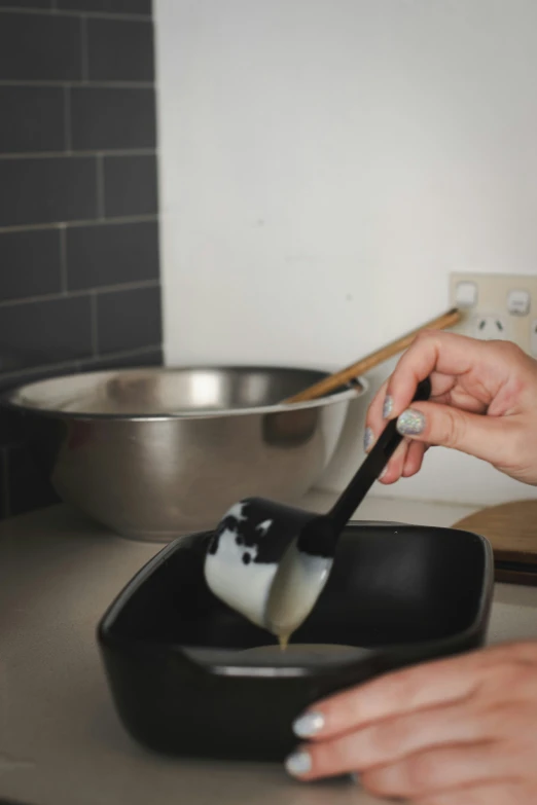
[request] Determine whether the wooden spoon handle at 371,359 or the black ladle handle at 372,468 is closer to the camera.
[reply] It's the black ladle handle.
[request] What's the depth of the surface at 399,175 in this frame?
[reply] Roughly 1.45 m from the viewpoint.
[request] Give me the depth of the surface at 103,291.
[reply] Looks like 1.52 m.
[request] Give me the direct distance from the black ladle handle at 372,468 to the wooden spoon handle at 371,359.
[reply] I get 0.31 m.
[request] farther from camera: the surface at 46,319 or the surface at 365,665?
[reply] The more distant is the surface at 46,319.
